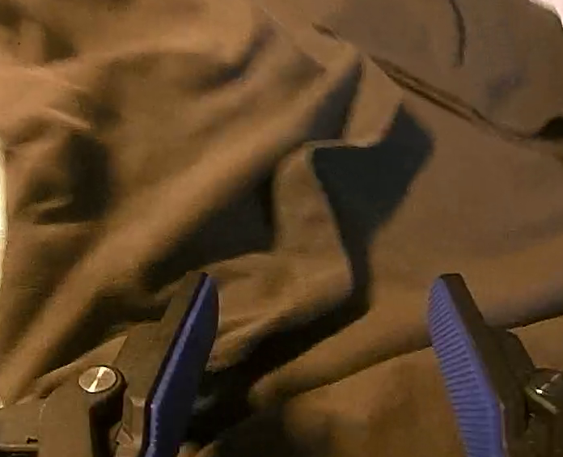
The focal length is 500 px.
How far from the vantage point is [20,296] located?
0.14 meters

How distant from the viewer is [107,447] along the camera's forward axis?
2.75 inches

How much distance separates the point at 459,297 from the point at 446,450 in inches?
2.74

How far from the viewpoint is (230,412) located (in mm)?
145

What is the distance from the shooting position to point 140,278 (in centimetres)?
14.8

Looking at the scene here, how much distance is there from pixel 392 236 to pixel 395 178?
1.15 inches

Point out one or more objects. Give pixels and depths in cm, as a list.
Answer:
- dark brown T-shirt (329, 78): 20.3 cm

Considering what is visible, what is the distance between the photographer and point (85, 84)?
17.2 cm

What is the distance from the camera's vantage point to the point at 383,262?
0.19 m

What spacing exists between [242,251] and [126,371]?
0.09 m

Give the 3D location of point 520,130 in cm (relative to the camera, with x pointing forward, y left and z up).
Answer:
(23.8, -12.6, 5.0)

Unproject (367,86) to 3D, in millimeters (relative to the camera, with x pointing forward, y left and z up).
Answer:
(211, -38, 63)

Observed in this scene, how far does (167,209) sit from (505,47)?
228 mm

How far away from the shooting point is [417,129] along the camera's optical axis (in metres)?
0.23

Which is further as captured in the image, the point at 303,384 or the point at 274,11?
the point at 274,11

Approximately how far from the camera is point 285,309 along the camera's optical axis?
0.16m

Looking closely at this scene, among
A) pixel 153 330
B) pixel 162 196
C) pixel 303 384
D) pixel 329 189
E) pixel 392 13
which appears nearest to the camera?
pixel 153 330

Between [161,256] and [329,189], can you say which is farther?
[329,189]
